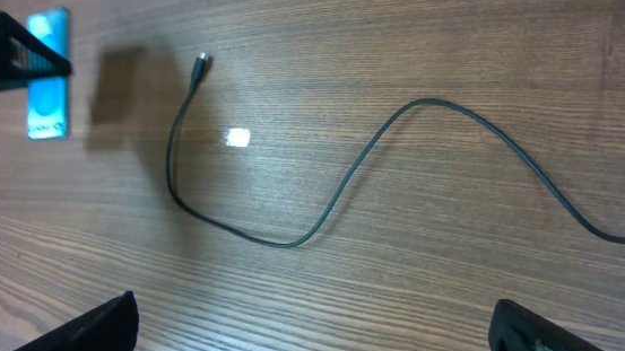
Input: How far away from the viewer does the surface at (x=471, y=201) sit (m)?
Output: 0.282 m
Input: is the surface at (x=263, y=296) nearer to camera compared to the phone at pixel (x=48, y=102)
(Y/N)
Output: Y
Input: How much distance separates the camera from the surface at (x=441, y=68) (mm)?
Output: 305 mm
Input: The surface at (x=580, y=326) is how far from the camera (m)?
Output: 0.245 m
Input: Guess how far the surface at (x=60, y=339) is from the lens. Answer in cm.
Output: 6.8 cm
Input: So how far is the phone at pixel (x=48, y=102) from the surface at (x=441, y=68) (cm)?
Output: 41.9 cm
